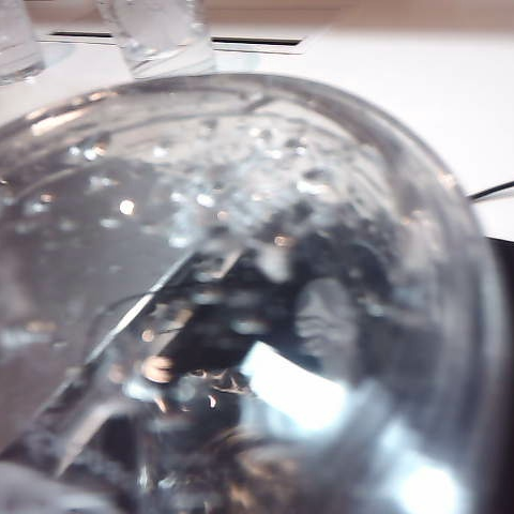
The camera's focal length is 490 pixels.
**How far is the cup @ x=161, y=36 displaced sideways from the gripper fingers? Measure in centimeters.**
left: 8.1

**Given the wrist camera frame, should the end effector be moved up or down to point directly at the cup @ x=161, y=36?**
up

